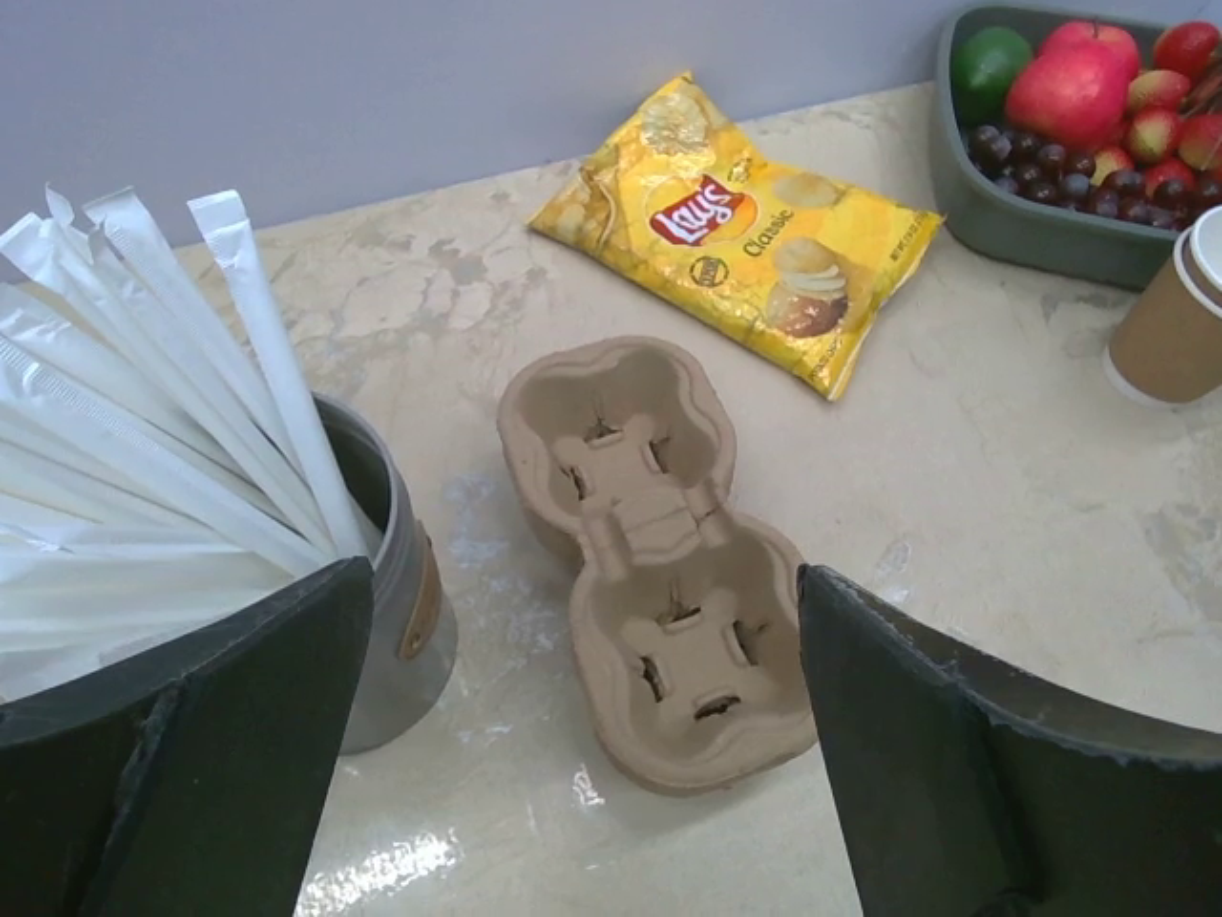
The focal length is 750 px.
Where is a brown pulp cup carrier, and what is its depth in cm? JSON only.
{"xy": [617, 430], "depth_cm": 40.2}
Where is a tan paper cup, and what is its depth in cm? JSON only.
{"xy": [1165, 352], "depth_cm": 44.0}
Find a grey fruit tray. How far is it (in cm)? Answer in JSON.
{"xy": [1016, 230], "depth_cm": 50.1}
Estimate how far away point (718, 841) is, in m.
0.341
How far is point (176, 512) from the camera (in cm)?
23.2
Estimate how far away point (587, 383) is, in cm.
38.1
